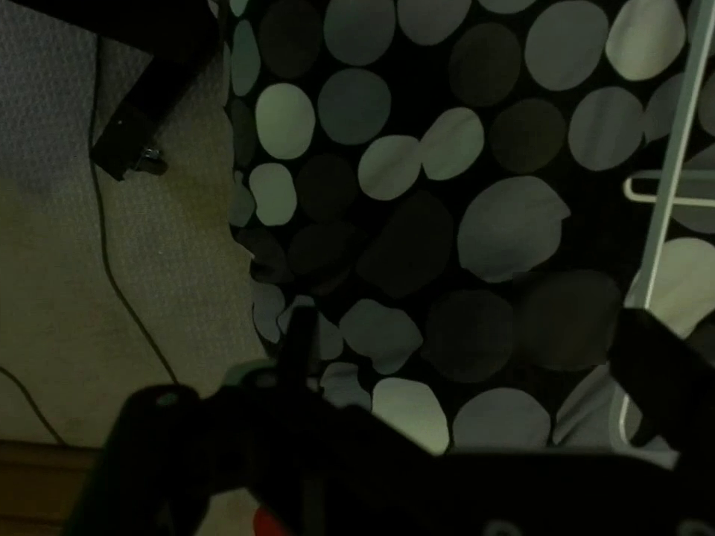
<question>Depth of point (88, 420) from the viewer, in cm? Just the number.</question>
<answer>137.2</answer>
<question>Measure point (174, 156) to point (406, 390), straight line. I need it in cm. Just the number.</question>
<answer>91.6</answer>
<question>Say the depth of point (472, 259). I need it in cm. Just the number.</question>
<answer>41.3</answer>
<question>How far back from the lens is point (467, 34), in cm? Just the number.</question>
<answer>37.6</answer>
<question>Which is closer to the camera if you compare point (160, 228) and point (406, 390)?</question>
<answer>point (406, 390)</answer>
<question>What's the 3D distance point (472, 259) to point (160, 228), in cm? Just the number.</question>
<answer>98.4</answer>
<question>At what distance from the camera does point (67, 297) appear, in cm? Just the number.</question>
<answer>129.3</answer>
